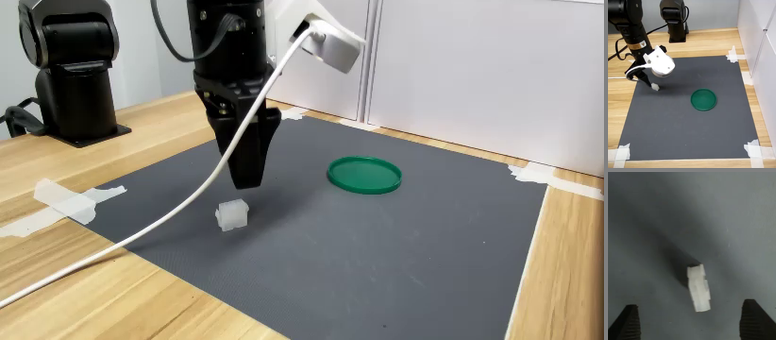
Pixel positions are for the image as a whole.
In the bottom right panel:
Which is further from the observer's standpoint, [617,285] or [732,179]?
[617,285]

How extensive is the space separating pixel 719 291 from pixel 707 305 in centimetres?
2.5

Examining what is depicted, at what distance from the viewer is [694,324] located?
0.16 meters

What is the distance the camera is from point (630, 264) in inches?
6.60

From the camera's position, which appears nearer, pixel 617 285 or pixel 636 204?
pixel 636 204

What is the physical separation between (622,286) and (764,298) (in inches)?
4.49

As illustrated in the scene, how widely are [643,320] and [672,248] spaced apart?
7.2 centimetres

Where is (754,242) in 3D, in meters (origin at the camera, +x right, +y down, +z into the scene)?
(0.044, -0.010, 0.162)

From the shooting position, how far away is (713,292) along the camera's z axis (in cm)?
17.9

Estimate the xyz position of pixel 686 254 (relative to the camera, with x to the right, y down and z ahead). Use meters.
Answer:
(-0.004, -0.001, 0.165)

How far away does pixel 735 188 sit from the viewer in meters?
0.15

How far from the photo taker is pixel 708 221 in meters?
0.16

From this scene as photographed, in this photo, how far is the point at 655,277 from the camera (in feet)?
0.57

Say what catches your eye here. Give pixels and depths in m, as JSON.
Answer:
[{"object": "white terminal", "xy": [698, 287], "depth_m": 0.153}]

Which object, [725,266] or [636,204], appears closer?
[636,204]

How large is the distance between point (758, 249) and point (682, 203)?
64 mm

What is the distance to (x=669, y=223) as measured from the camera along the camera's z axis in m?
0.16

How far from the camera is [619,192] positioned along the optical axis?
14.6cm
